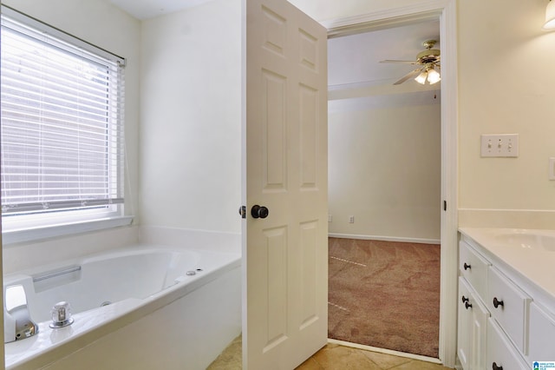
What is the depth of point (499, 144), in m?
1.692
